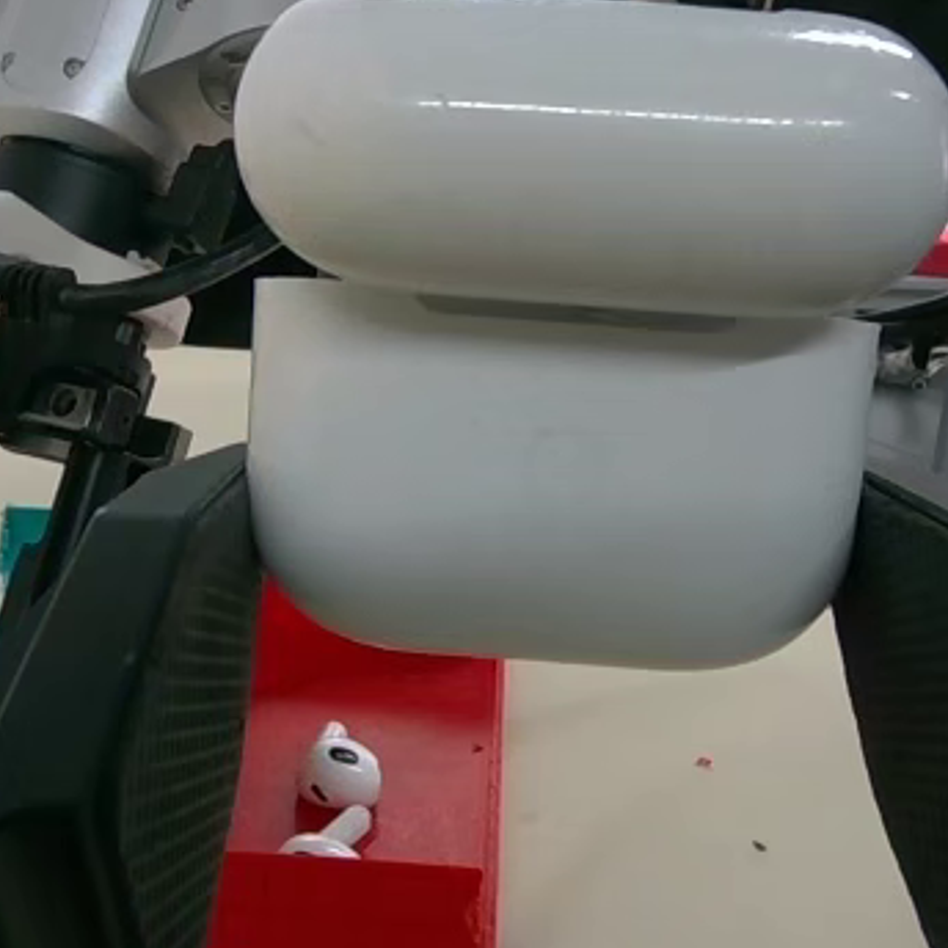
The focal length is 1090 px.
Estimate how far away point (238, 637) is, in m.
0.085
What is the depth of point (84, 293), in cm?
20.5
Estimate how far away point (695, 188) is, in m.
0.073
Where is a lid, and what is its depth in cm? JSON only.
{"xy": [593, 147], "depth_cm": 7.2}
